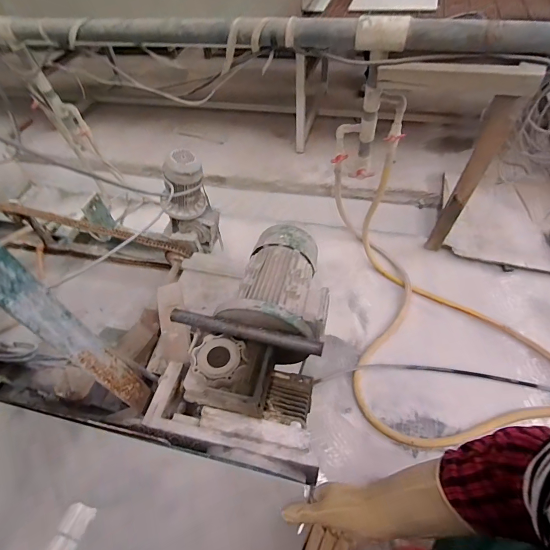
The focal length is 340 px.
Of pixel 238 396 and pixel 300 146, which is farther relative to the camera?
pixel 300 146

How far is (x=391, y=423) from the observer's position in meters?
1.226

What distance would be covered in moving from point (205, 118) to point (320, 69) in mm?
913

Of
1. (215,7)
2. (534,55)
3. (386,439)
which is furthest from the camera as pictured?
(215,7)

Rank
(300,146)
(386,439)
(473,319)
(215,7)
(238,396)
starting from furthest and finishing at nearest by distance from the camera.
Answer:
(300,146) → (215,7) → (473,319) → (386,439) → (238,396)

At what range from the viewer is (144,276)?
61.27 inches

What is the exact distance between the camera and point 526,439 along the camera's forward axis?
0.307 metres

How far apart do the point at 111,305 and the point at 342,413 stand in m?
1.092

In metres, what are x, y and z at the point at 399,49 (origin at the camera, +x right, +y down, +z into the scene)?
(0.367, -0.667, 1.019)

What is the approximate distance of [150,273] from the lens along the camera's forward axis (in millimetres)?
1564

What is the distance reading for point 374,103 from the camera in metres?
1.171

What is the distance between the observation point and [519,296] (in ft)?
5.234

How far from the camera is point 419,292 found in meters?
1.549

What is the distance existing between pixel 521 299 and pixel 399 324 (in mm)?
581

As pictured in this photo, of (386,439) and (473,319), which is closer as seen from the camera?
(386,439)

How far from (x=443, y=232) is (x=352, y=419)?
3.147ft

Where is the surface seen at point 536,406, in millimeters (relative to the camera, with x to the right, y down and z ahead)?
(926, 466, 1221)

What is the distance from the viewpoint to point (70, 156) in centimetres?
205.9

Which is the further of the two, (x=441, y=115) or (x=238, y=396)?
(x=441, y=115)

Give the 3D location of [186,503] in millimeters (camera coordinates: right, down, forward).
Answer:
(-132, 337, 489)

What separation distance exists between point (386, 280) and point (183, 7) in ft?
5.441

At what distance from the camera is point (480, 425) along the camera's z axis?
1220 mm

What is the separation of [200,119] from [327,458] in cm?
238.0
